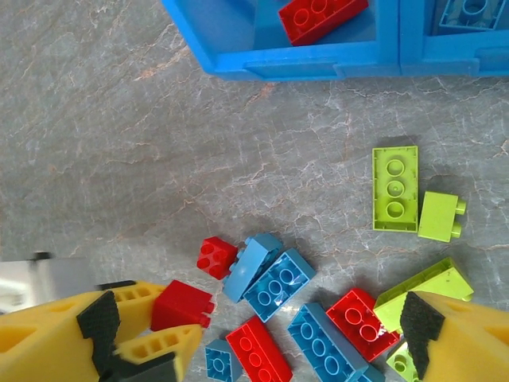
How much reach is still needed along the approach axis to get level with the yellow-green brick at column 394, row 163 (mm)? roughly 152 mm
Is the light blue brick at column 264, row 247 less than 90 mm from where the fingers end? nope
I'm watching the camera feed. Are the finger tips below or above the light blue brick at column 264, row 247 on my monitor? below
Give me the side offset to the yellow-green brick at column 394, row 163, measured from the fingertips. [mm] right 104 mm
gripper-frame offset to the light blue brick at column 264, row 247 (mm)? right 5 mm, down 92 mm, forward 152 mm
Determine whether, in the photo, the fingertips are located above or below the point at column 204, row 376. above
